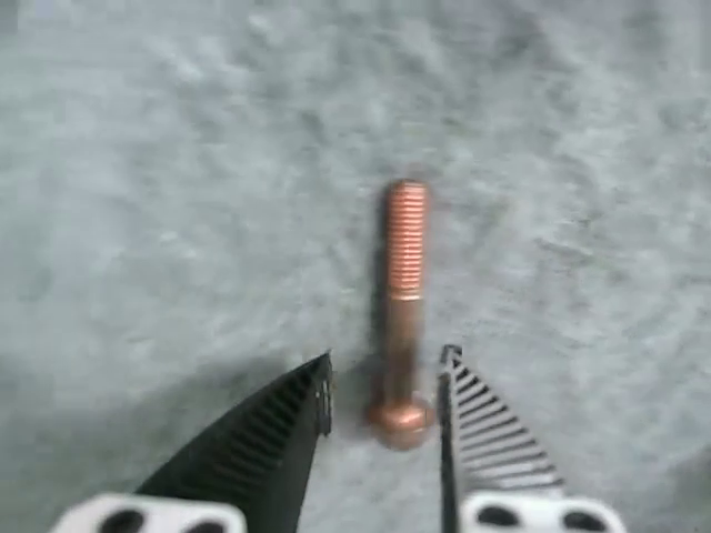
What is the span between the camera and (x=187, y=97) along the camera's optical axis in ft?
0.374

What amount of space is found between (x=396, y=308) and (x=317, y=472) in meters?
0.071

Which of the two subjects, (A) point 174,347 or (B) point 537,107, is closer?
(B) point 537,107

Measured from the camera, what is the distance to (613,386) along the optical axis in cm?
16.5

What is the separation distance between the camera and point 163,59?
0.361 ft

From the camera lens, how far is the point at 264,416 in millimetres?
100

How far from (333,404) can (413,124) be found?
88mm

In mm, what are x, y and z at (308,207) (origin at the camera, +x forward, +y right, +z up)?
(128, -12, 16)

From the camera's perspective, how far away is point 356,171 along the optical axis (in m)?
0.125

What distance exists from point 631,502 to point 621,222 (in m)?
0.120

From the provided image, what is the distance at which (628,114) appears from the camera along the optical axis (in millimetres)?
126

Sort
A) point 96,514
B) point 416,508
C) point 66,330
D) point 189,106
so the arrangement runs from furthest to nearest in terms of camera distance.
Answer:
point 416,508 → point 66,330 → point 189,106 → point 96,514

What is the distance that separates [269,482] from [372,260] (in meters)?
0.068

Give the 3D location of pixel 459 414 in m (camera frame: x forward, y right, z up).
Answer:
(0.098, 0.020, -0.029)

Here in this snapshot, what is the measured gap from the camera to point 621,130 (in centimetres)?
12.7

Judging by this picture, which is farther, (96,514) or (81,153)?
(81,153)

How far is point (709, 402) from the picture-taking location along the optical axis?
0.568ft

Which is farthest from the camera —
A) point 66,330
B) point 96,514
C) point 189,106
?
point 66,330

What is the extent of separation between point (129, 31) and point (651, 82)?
0.400 feet

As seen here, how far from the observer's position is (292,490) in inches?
3.89

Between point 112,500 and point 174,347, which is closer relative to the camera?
point 112,500

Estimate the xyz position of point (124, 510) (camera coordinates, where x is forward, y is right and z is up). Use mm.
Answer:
(70, -32, -34)

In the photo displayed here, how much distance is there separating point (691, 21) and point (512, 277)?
0.245 feet
